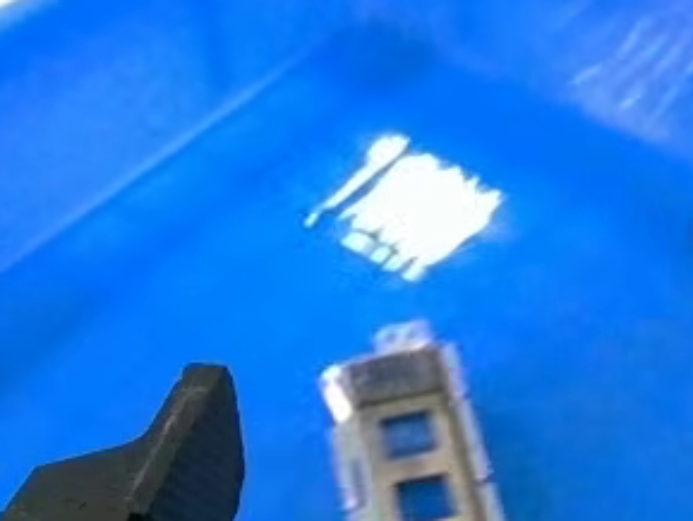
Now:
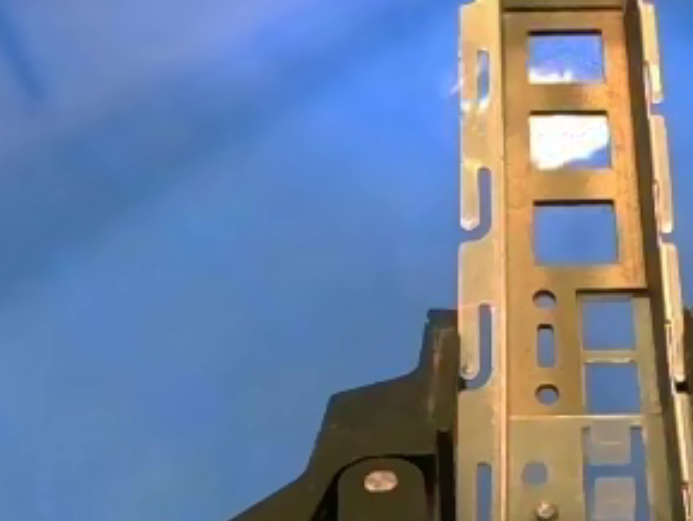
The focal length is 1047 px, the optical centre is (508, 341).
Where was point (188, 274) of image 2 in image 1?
[81, 426]
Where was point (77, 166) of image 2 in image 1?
out of view
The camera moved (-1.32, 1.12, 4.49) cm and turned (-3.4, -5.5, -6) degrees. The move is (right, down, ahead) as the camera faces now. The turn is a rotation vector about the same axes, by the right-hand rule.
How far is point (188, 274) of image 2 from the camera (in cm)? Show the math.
Same point in image 1: (81, 426)
Lens distortion: small
Without the rotation = (81, 426) rotated by (3.4, 5.5, 6) degrees = (192, 324)
Disparity in y = 324 - 274 = 50 px
Pixels from centre = 324 - 341 = -17 px
Depth = (focal length · move down - pixels from centre · move ahead) / disparity = (1047 · 1.12 - (-17) · 4.49) / 50 = (1172.64 - (-76.33)) / 50 = 1248.97 / 50 = 25.0 cm
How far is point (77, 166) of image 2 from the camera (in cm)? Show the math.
Same point in image 1: out of view, so can't triangulate
Depth by eye ≈ 27.3 cm
